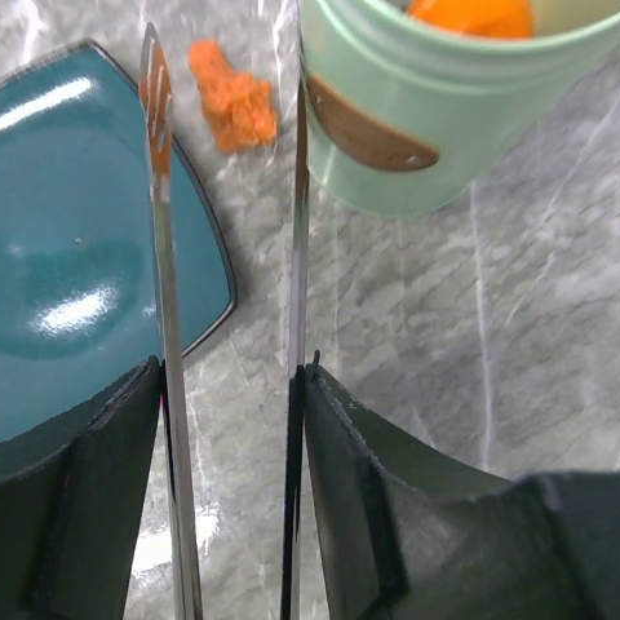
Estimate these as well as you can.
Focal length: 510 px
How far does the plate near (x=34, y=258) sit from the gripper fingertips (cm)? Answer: 17.5 cm.
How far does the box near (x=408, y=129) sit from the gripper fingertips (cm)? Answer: 10.0 cm.
